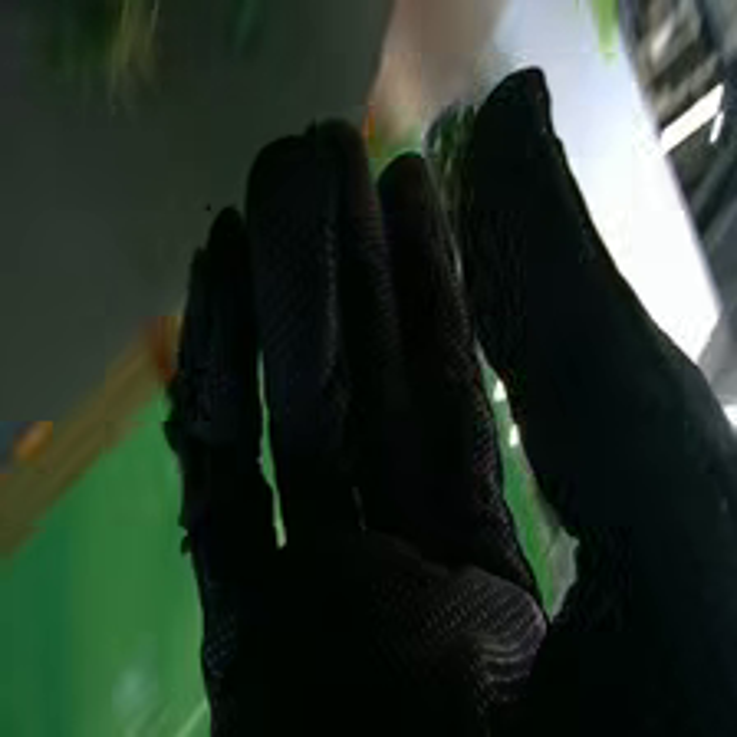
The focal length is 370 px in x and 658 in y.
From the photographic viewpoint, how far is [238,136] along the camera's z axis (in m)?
0.24

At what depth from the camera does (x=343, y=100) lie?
0.32 meters

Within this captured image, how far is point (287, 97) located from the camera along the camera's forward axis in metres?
0.26
